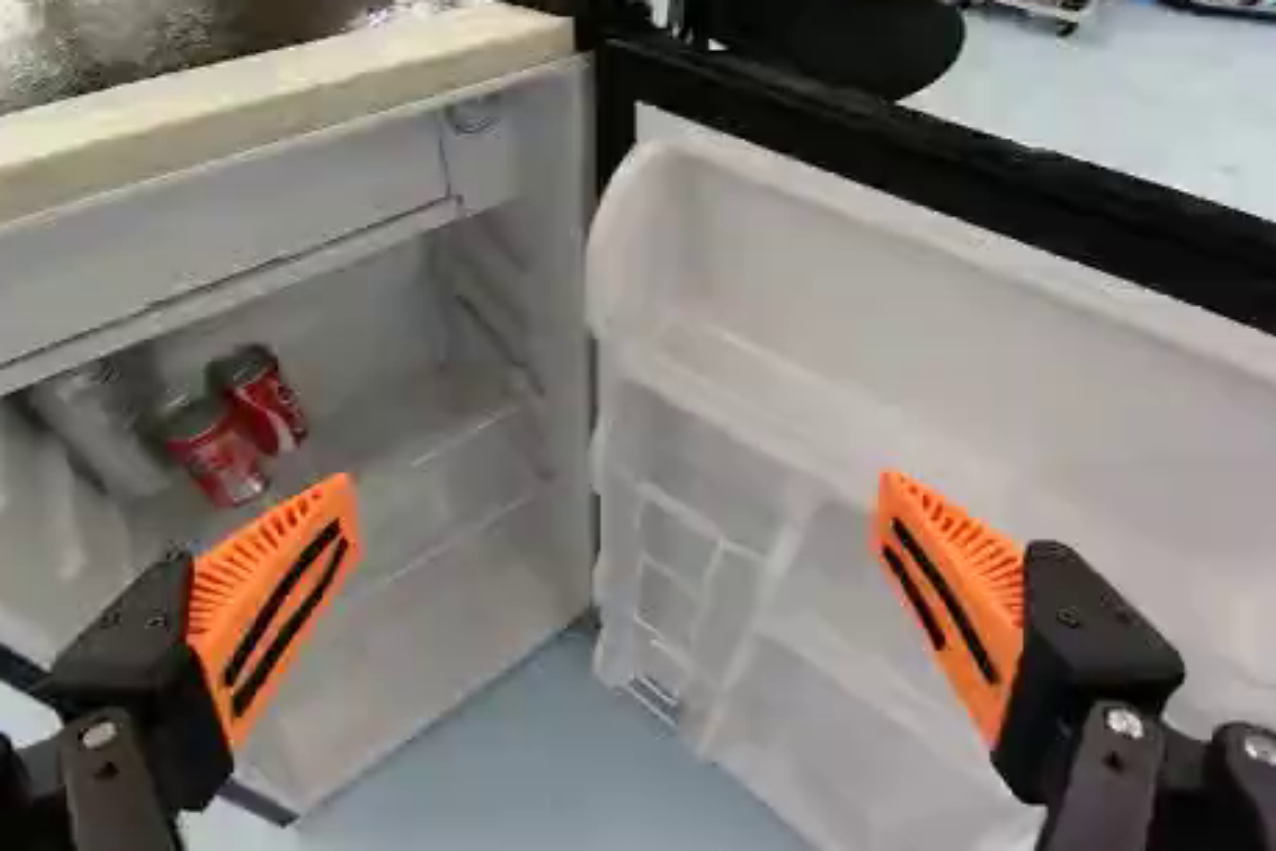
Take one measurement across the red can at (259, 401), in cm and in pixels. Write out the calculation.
True size: about 10.2 cm
Opposite edges: (234, 354), (285, 450)
Size in the image = sqrt((285 - 234)^2 + (450 - 354)^2) = 109 px
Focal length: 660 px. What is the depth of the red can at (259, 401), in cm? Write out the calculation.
Depth = focal length * true size / size in the image = 660 * 10.2 / 109 = 61.8 cm
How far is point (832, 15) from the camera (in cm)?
134.3
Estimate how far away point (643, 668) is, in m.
0.73
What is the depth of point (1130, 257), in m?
0.26
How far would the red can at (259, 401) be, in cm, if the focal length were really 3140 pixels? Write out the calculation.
Depth = focal length * true size / size in the image = 3140 * 10.2 / 109 = 293.8 cm
